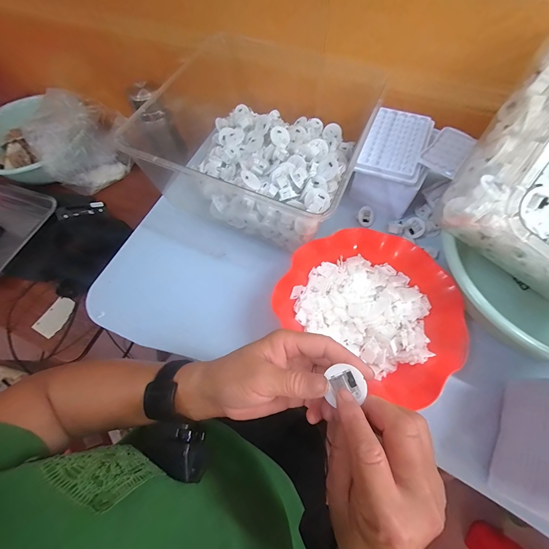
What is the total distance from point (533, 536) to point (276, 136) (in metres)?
1.253

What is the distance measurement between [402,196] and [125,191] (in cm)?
69.1

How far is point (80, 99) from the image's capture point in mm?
658

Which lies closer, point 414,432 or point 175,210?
point 414,432

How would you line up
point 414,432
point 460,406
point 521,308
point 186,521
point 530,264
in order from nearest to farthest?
point 414,432
point 186,521
point 530,264
point 460,406
point 521,308

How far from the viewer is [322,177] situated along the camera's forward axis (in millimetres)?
381

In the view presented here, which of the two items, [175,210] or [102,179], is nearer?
[175,210]

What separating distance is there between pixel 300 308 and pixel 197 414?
0.571 ft

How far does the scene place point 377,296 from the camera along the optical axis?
38.4 centimetres

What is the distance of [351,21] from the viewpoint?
406 millimetres

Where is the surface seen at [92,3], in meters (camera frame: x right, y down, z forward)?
(-0.386, -0.574, 0.585)

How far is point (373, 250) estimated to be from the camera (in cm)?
39.7

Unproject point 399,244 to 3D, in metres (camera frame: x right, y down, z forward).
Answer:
(0.171, -0.040, 0.378)

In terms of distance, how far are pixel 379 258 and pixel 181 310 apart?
1.016 feet

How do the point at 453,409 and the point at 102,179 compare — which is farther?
the point at 102,179

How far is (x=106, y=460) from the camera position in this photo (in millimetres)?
226

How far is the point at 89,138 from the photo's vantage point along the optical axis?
68.0 cm

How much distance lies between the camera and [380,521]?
15.3cm

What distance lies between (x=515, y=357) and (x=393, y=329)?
6.15 inches

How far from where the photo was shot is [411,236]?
1.485ft

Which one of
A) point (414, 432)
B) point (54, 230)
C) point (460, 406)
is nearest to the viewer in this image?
point (414, 432)

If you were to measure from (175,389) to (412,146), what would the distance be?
1.483 ft

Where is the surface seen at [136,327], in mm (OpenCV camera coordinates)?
(-206, 79, 413)
